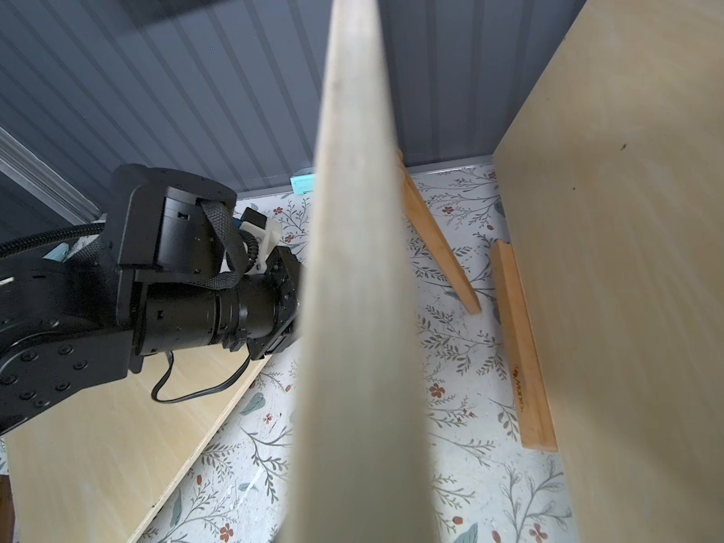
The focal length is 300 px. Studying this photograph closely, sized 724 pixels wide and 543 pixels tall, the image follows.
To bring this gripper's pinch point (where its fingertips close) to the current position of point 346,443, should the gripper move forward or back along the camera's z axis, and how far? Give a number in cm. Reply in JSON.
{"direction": "back", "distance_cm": 2.4}

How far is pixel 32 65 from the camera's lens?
0.45 metres

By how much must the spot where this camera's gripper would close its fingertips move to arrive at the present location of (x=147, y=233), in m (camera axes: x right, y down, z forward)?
(-0.118, -0.069, 0.071)

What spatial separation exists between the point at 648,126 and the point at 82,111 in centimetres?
75.6

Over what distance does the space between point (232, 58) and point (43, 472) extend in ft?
1.75

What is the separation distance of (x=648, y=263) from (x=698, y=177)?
0.152 ft

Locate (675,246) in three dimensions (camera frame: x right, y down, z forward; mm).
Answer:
(171, -13, 169)

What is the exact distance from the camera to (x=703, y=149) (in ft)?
0.53

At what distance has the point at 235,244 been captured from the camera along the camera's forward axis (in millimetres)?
201

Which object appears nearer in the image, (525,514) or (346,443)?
(346,443)

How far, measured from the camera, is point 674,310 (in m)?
0.17

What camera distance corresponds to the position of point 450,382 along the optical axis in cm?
33.0

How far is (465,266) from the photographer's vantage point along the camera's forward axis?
39.9cm

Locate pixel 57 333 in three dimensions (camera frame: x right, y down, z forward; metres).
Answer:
(-0.149, 0.028, 0.146)

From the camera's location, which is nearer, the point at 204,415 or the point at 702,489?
the point at 702,489

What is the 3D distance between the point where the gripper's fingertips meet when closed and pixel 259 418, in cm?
30.4

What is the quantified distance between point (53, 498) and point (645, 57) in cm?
62.9

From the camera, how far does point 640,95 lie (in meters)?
0.20

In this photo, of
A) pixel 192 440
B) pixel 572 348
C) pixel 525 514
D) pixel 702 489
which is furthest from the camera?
pixel 192 440

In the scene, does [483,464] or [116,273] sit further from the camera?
[483,464]

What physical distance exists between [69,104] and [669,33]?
0.76 meters

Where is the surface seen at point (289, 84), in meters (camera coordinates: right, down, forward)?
(-0.110, -0.263, 0.452)

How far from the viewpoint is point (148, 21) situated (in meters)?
0.40

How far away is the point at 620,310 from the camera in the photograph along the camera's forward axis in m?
0.20

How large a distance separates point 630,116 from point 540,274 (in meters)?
0.13

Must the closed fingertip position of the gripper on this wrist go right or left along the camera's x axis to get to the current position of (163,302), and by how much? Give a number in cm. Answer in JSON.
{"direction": "left", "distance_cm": 12.3}

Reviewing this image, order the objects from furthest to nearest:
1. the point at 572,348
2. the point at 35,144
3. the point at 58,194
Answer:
the point at 58,194 > the point at 35,144 > the point at 572,348
